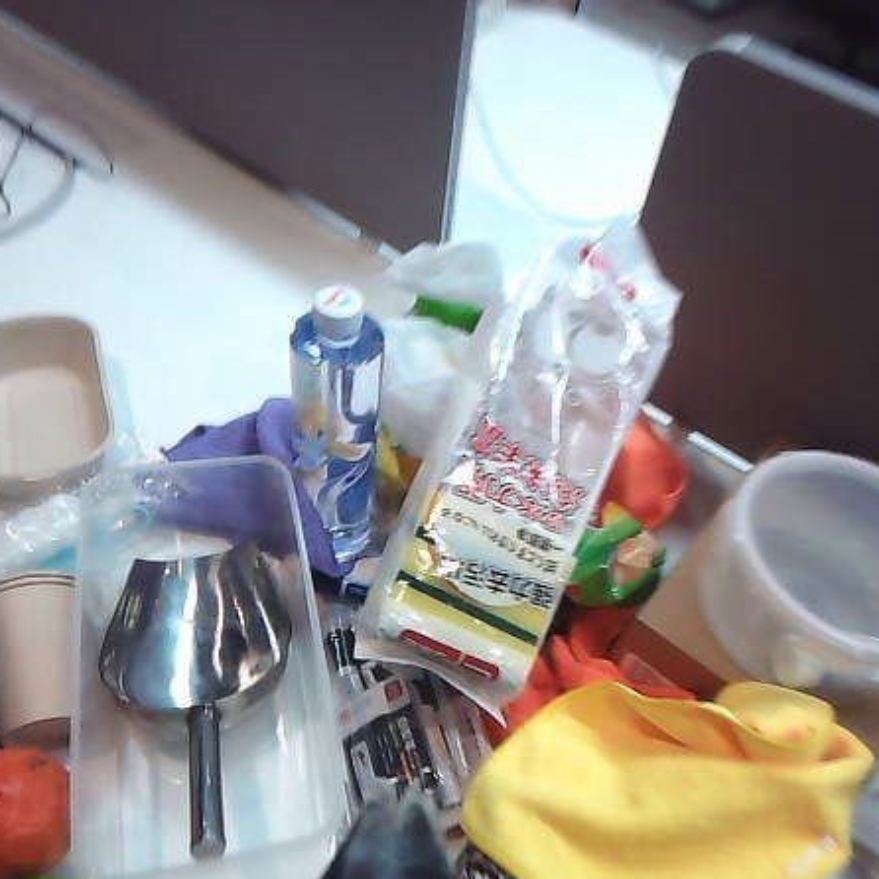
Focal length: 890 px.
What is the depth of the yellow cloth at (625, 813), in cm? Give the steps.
Actual size ≈ 22.1 cm
Endpoints: (464, 813), (850, 813)
Size in the image = 850 − 464 = 386 px
Distance = focal length × actual size / size in the image = 890 × 22.1 / 386 = 51.0 cm
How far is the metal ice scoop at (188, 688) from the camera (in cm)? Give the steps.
Actual size ≈ 9.8 cm
Endpoints: (99, 659), (238, 705)
Size in the image = √((238 − 99)² + (705 − 659)²) = 146 px
Distance = focal length × actual size / size in the image = 890 × 9.8 / 146 = 59.7 cm
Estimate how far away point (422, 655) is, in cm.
56.1
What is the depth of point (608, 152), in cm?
119.4
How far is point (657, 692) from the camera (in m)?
0.608
